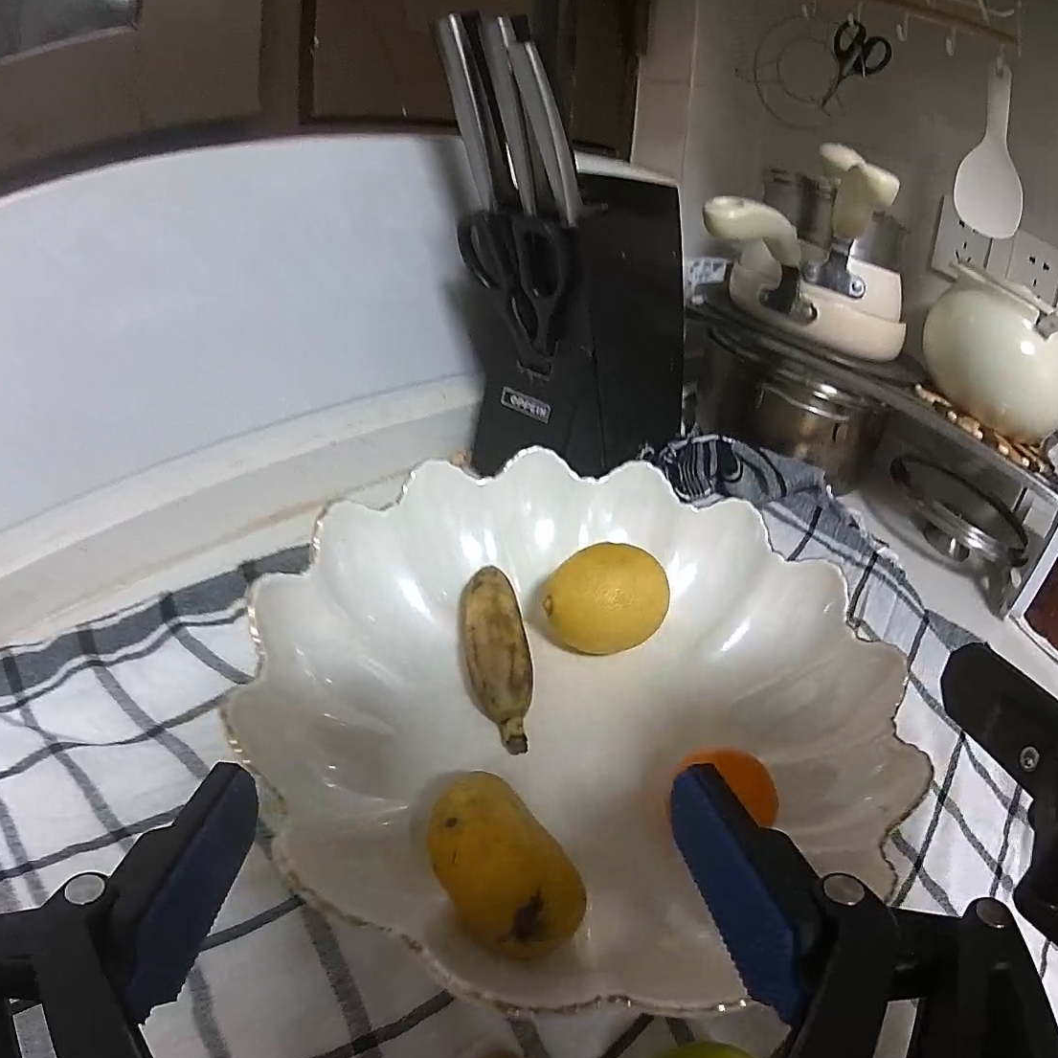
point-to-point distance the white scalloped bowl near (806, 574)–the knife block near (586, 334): 18.9 cm.
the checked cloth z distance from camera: 24.2 cm.
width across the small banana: 3.1 cm.
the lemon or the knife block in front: The lemon.
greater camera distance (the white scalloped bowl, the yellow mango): The white scalloped bowl.
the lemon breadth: 6.4 cm.
